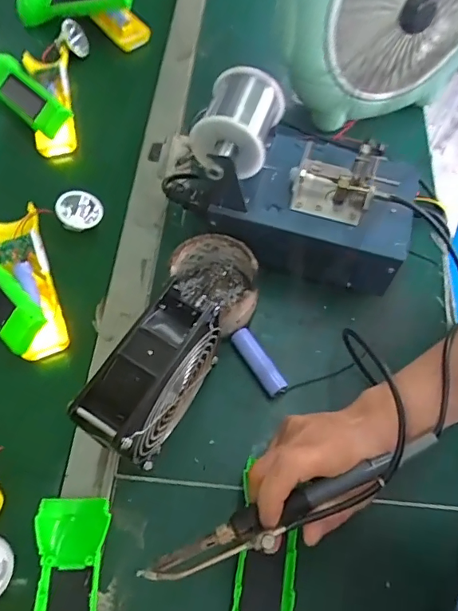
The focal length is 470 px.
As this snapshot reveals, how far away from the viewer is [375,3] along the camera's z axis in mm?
439

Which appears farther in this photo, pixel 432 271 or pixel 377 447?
pixel 432 271

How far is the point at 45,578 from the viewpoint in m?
0.331

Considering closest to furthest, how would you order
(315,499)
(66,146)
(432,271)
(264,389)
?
(315,499) < (264,389) < (432,271) < (66,146)

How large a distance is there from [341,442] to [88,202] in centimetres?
34.0

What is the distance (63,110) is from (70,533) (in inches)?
16.65

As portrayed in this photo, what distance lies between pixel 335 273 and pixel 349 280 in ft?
0.055

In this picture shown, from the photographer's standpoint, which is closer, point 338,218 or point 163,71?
point 338,218

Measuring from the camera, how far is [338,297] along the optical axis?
1.499 ft

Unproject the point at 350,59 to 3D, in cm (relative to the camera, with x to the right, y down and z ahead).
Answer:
(13.2, -26.6, 50.3)

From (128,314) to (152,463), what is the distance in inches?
5.56

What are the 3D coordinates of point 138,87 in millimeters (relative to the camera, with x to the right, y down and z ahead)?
(-129, -310, 661)

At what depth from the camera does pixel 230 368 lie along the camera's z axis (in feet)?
1.372

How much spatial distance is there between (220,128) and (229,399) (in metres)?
0.227

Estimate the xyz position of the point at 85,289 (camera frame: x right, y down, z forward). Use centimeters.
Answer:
(-14.6, -1.6, 47.3)

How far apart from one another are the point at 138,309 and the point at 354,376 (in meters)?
0.211

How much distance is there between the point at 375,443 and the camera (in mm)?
328

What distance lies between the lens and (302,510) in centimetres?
30.2

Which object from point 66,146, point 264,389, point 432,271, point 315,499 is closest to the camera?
point 315,499

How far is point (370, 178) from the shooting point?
41.5 cm

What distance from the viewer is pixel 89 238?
20.01 inches

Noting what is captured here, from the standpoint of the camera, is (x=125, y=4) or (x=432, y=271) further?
(x=125, y=4)

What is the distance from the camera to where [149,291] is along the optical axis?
1.488 ft
